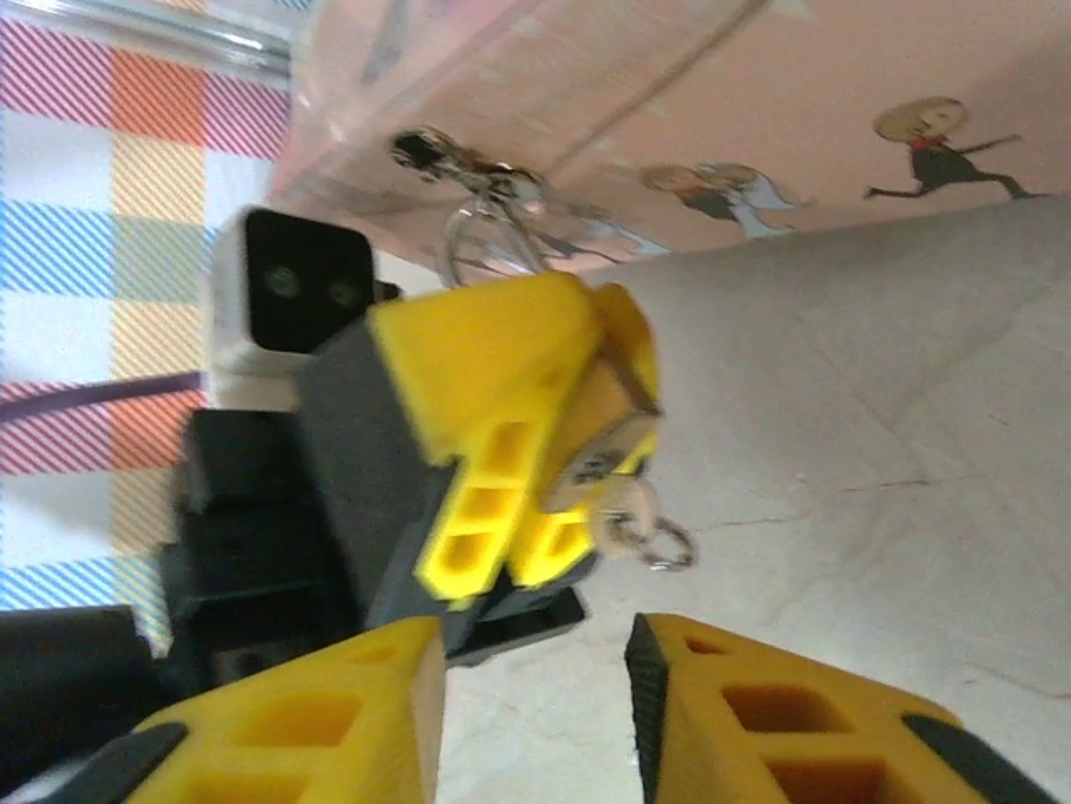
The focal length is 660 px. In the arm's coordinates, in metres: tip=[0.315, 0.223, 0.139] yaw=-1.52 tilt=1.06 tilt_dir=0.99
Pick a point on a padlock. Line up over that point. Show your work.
Padlock: at (611, 427)
Going straight down, the gripper lands at: (950, 564)
Offset right in the picture: about -0.007 m
Offset up in the picture: about 0.032 m
Picture right, in the arm's axes = (cos(yaw), sin(yaw)) = (cos(-1.52), sin(-1.52)) = (0.051, -0.999)
Picture up, in the arm's axes = (-sin(yaw), cos(yaw)) = (0.999, 0.051)
Move = offset right * picture right + offset up * picture up = -0.007 * (0.051, -0.999) + 0.032 * (0.999, 0.051) = (0.032, 0.009) m
Target = tip + move = (0.315, 0.223) + (0.032, 0.009) = (0.347, 0.232) m
Distance to move = sqrt(0.032^2 + 0.009^2) = 0.033 m
Already lined up (within 0.02 m)? 0.033 >= 0.02, so no
